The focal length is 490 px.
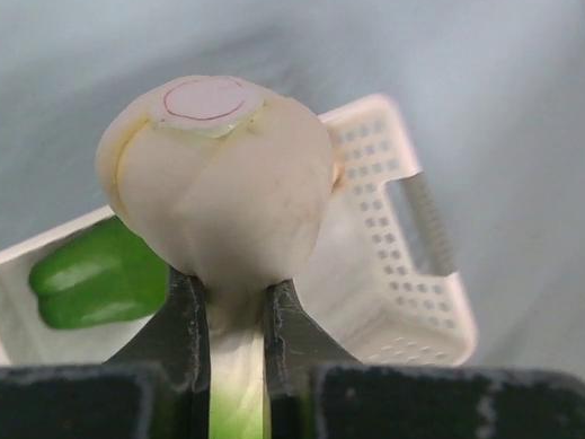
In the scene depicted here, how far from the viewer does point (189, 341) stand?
0.09 m

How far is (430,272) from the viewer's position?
1.285 ft

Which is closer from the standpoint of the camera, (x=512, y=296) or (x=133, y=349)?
(x=133, y=349)

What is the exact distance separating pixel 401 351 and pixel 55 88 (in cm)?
32.9

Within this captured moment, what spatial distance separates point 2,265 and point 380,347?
0.977 ft

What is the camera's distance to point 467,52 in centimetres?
49.5

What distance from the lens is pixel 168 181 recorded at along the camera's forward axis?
0.11 meters

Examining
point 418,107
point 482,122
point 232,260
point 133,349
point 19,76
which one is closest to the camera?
point 133,349

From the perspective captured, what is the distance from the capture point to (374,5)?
17.43 inches

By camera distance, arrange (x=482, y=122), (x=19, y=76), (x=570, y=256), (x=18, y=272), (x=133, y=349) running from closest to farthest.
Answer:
(x=133, y=349) → (x=18, y=272) → (x=19, y=76) → (x=482, y=122) → (x=570, y=256)

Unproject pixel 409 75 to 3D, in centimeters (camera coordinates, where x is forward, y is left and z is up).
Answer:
(46.0, -10.7, 13.4)

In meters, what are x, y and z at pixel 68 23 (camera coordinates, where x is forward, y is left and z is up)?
(0.320, 0.155, 0.135)

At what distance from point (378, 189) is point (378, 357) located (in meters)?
0.14

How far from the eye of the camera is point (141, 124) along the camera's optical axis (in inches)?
4.52

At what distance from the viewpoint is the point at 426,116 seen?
46.8cm

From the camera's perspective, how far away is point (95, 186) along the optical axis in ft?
1.07

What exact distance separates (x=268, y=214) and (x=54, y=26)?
29.0cm

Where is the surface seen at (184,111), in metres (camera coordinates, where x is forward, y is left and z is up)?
(0.113, 0.026, 0.026)

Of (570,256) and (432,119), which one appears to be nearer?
(432,119)

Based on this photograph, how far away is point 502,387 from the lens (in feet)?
0.11

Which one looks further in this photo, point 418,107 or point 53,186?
point 418,107
